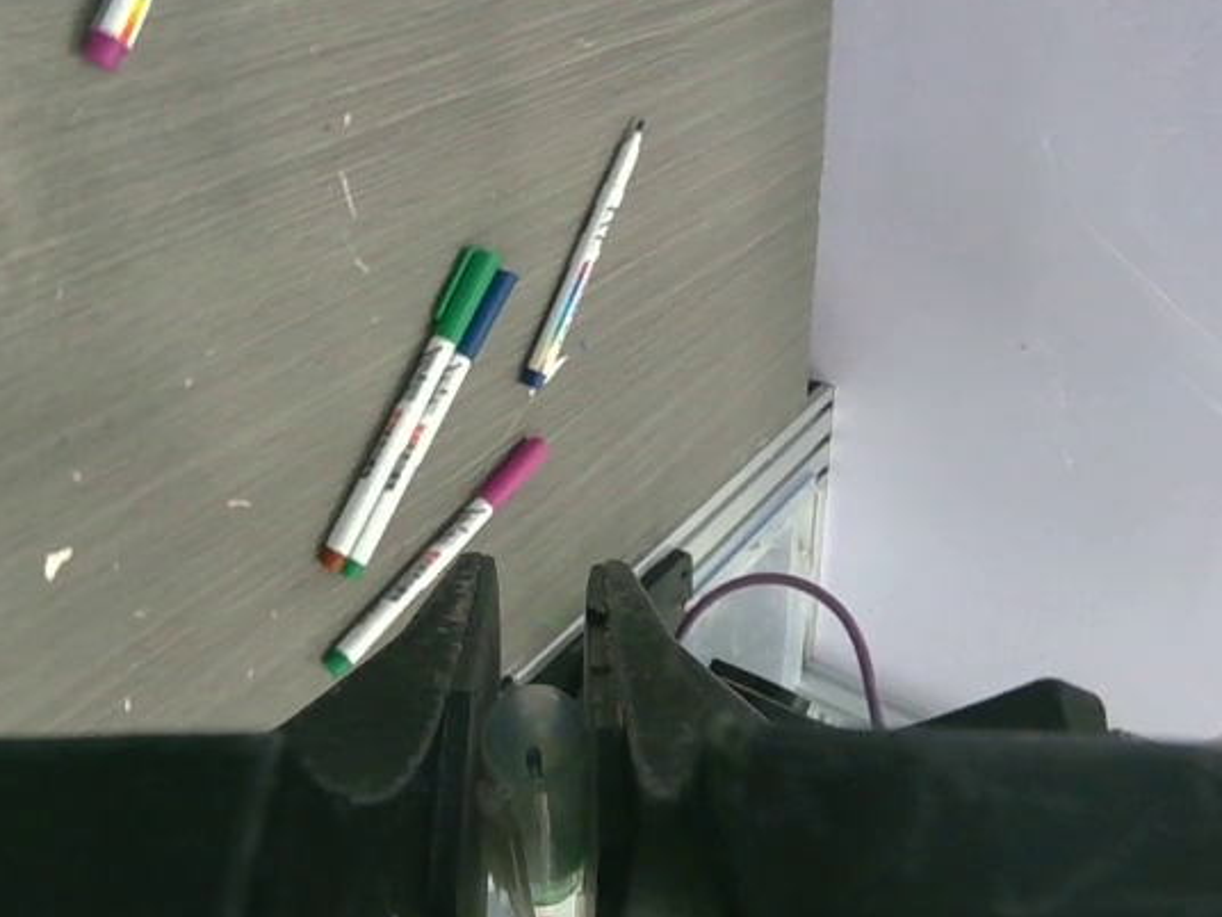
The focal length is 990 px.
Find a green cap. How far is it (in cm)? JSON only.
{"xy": [477, 268], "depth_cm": 39.4}
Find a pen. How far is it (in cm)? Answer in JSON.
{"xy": [543, 363], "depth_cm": 44.5}
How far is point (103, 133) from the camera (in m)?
0.271
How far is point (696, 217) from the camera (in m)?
0.527
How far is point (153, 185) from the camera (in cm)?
28.6
